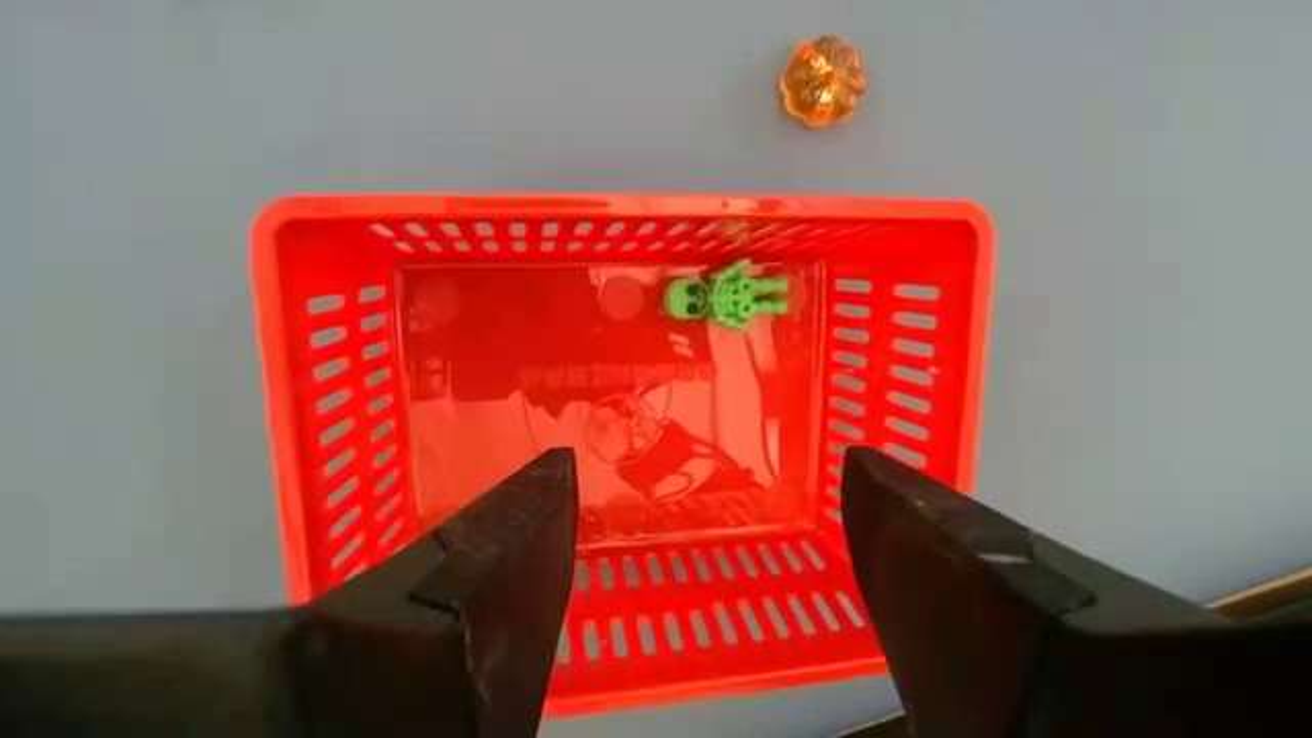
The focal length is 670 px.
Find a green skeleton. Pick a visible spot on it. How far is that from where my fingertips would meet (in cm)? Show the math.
Where the fingertips would meet: pixel (718, 480), depth ~ 10.9 cm
Green skeleton: pixel (726, 298), depth ~ 18.5 cm
Forward = object depth - fingertip depth = 18.5 - 10.9 = 7.6 cm
Right of the fingertips ~ 1.0 cm
Down from the fingertips ~ -3.8 cm
Distance = sqrt(forward**2 + right**2 + down**2) = sqrt(7.6**2 + 1.0**2 + (-3.8)**2) = 8.6 cm
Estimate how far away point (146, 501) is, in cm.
17.8
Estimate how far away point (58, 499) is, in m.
0.174
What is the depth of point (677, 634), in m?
0.169
